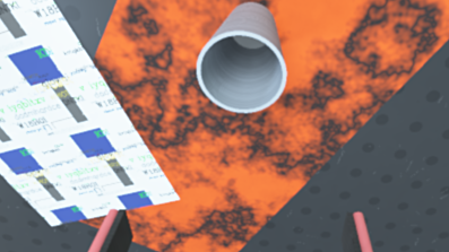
What's the approach-axis offset to the sheet of paper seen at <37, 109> from the fingertips? Reply in plain English. Still 11.3 inches.
What is the depth value of the cup seen at <243, 61>? Reply in plain English. That's 14.1 inches.
Does the sheet of paper lie on the left-hand or right-hand side of the gripper? Reply in plain English. Left for the sheet of paper.
